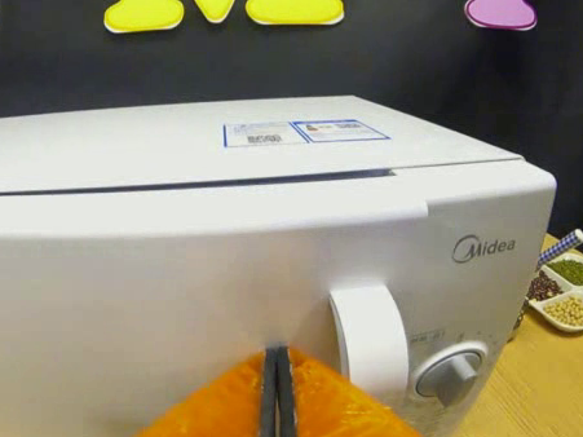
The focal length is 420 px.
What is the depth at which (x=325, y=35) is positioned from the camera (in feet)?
1.821

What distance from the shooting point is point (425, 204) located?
0.437ft

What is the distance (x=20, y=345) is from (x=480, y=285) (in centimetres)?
18.5

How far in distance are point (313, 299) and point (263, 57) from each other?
1.654 feet

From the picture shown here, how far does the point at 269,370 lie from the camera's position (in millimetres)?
129

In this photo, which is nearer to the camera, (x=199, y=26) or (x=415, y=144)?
(x=415, y=144)

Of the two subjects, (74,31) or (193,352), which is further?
(74,31)

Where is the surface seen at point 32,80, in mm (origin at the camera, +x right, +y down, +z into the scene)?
(-363, -207, 464)

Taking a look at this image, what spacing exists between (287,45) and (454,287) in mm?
511

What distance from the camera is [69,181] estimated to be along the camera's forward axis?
13.8cm

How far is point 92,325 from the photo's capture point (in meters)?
0.129

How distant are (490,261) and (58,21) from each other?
0.595 m

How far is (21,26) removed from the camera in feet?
1.402

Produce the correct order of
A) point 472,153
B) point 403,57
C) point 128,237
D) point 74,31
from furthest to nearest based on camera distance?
point 403,57 → point 74,31 → point 472,153 → point 128,237

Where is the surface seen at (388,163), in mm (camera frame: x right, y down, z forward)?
(38, -24, 155)

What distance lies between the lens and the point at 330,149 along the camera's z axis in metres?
0.177

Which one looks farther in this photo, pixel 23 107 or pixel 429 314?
pixel 23 107

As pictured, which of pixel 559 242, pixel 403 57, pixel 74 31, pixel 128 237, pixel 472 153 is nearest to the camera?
pixel 128 237

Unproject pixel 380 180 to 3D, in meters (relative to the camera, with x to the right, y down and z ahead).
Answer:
(0.031, -0.015, 0.142)

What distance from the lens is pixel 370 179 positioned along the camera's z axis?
143 millimetres

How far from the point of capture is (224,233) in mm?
123

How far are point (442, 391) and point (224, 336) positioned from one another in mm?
109

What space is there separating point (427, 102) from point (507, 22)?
23.8cm
